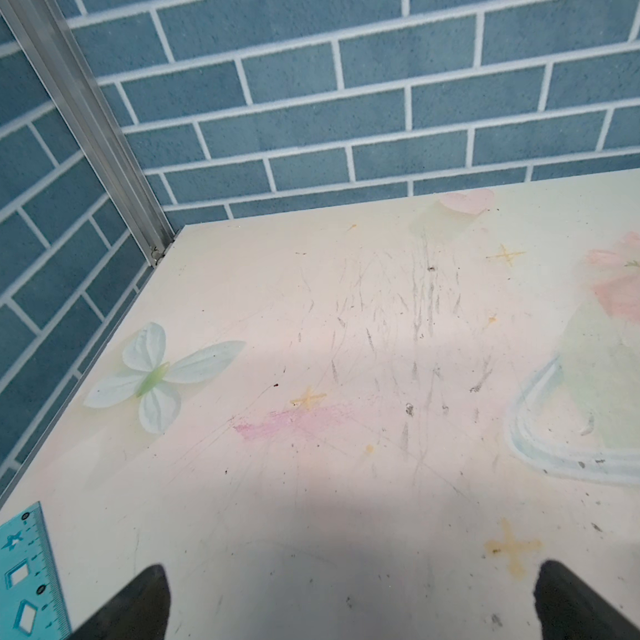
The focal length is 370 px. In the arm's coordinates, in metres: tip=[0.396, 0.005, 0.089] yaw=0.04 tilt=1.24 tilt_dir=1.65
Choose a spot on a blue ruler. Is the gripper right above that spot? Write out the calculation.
Blue ruler: at (26, 582)
Where the gripper would land: (379, 630)
Gap right in the picture ≈ -0.182 m
Gap up in the picture ≈ 0.025 m
Picture right, in the arm's axes = (cos(yaw), sin(yaw)) = (cos(0.04), sin(0.04)) = (0.999, 0.040)
Picture up, in the arm's axes = (-sin(yaw), cos(yaw)) = (-0.040, 0.999)
Move = gap right × picture right + gap up × picture up = -0.182 × (0.999, 0.040) + 0.025 × (-0.040, 0.999) = (-0.183, 0.018) m
Goal = tip + move = (0.396, 0.005) + (-0.183, 0.018) = (0.213, 0.023) m
Distance to move = √((-0.183)² + 0.018²) = 0.184 m
Lined up (within 0.02 m)? 0.184 ≥ 0.02, so no
